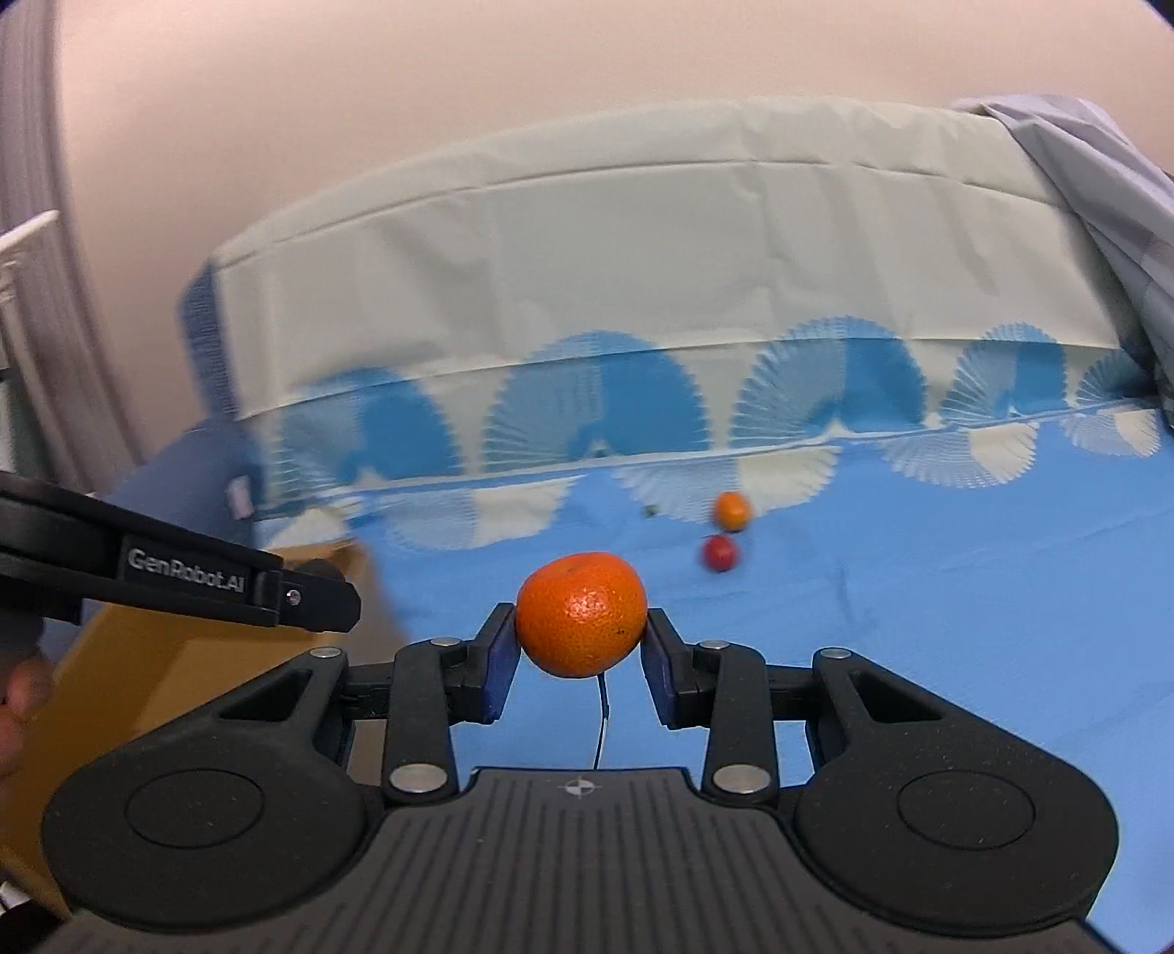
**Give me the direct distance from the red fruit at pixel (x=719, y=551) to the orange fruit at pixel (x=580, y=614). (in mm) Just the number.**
374

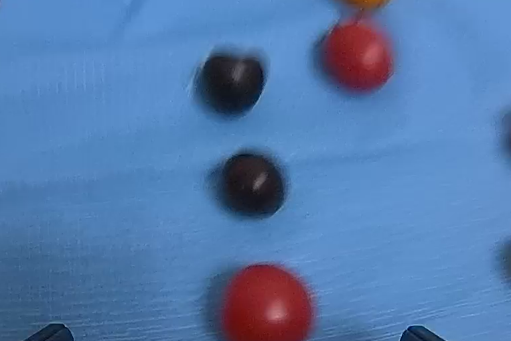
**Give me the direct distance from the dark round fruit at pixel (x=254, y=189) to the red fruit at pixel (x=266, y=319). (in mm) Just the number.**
48

